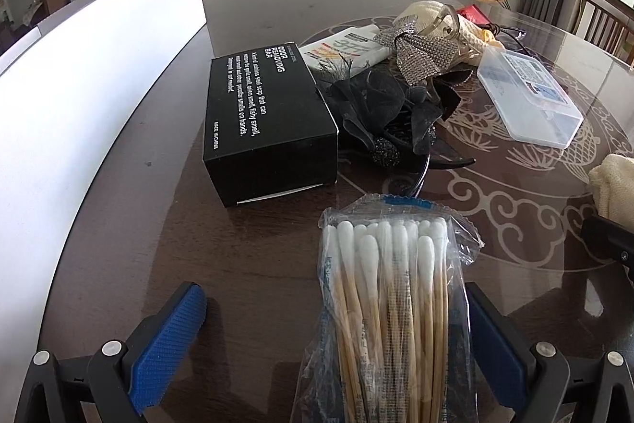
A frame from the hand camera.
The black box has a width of 56 mm.
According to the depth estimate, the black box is 123 mm from the camera.
